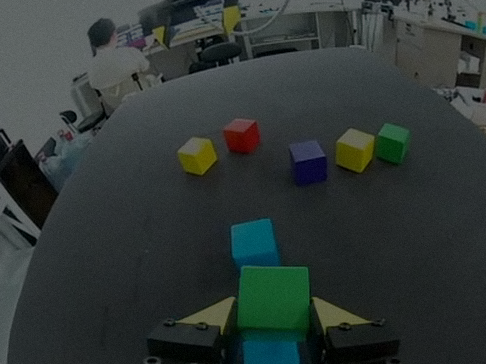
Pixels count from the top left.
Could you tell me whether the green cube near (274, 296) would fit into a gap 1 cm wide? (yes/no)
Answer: No.
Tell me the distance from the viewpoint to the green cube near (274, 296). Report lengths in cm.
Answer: 10.6 cm.
